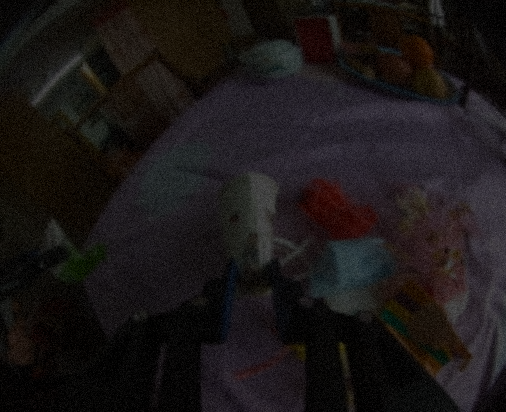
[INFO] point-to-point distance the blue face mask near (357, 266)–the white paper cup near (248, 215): 8.9 cm
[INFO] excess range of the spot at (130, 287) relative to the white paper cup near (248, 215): 9.5 cm
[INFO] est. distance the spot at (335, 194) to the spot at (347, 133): 13.1 cm
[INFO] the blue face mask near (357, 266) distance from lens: 12.8 cm
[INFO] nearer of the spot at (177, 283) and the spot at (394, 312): the spot at (394, 312)
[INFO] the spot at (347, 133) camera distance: 22.9 cm
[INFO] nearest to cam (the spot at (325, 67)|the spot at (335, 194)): the spot at (335, 194)
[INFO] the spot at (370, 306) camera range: 13.0 cm
